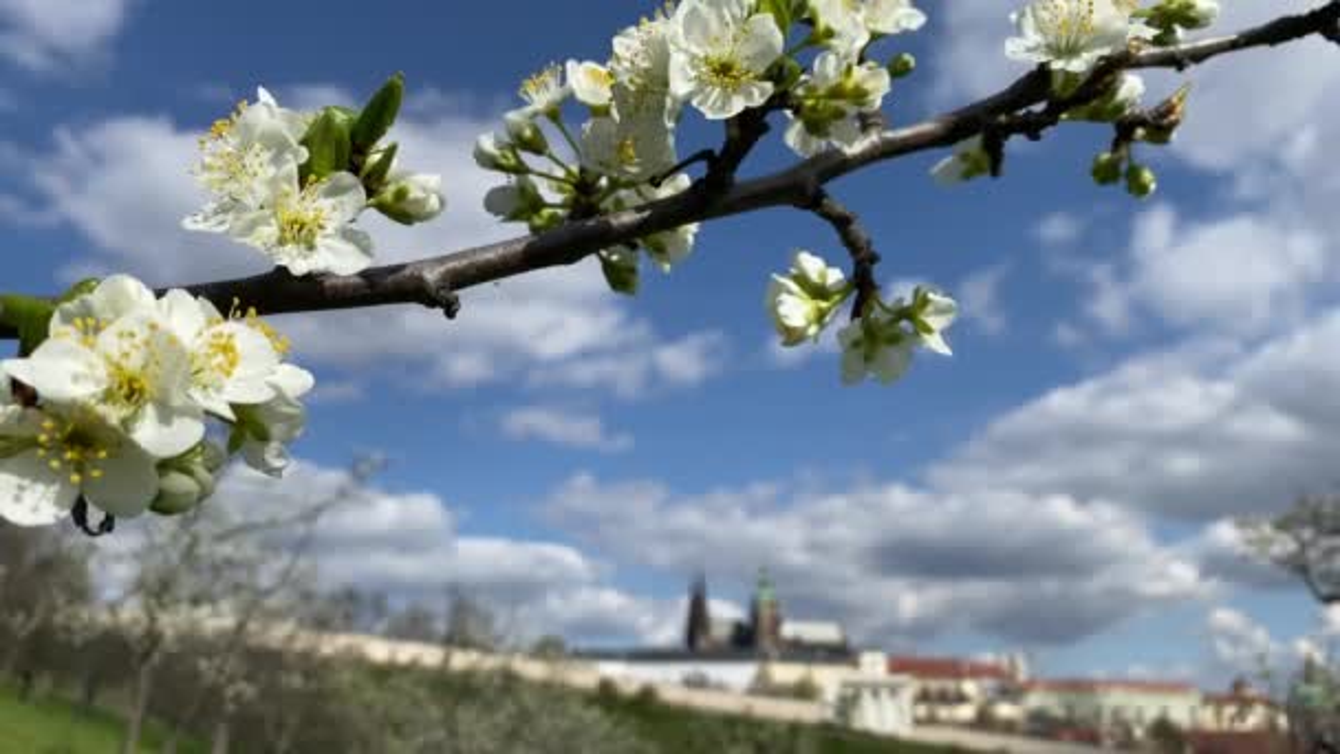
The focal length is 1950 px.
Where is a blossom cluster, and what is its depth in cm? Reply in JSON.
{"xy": [309, 181], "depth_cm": 34.9}
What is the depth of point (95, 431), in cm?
34.8
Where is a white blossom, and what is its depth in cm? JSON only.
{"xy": [311, 225], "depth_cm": 34.9}
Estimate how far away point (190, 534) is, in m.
0.462
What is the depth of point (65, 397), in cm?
34.7
